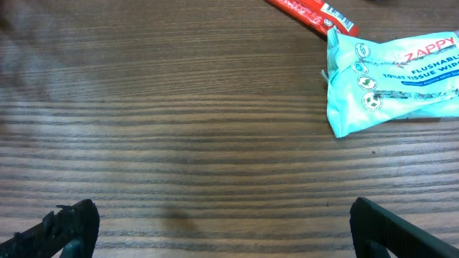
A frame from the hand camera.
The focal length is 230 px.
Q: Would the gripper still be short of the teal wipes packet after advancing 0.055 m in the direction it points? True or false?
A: true
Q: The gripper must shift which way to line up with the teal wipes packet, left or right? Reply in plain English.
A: Right, that's it.
